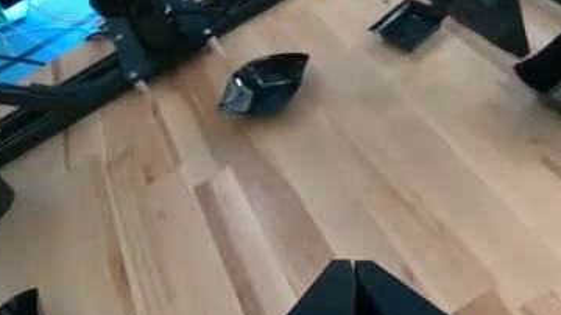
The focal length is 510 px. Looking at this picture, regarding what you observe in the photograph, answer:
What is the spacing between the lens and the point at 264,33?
64.6 cm

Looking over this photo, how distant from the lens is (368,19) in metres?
0.588

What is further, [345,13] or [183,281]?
[345,13]

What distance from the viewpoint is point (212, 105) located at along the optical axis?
0.590 m

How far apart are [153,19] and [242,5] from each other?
11.7 cm

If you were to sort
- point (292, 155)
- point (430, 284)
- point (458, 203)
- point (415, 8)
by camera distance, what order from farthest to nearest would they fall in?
point (415, 8)
point (292, 155)
point (458, 203)
point (430, 284)

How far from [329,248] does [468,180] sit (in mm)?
127

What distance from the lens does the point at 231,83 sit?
0.559 m

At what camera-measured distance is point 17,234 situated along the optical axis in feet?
1.871

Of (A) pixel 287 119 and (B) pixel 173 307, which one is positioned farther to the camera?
(A) pixel 287 119

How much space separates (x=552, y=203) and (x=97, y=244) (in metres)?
0.420

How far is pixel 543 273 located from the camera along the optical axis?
335mm

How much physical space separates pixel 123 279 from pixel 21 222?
0.188 m

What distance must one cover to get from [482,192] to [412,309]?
1.135 ft

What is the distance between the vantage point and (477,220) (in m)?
0.379

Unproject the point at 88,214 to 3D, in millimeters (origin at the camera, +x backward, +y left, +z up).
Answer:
(-550, 205, -62)

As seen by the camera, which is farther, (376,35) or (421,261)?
(376,35)

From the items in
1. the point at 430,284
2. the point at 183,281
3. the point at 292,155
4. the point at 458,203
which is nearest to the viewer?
the point at 430,284

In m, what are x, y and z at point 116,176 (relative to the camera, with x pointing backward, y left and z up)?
(-0.571, 0.181, -0.022)

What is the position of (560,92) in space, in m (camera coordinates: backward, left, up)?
(-0.417, -0.237, 0.055)

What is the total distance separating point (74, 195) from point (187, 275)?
0.207 m

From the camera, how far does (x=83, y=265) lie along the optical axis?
1.651ft

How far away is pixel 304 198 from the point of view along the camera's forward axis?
45.5 cm
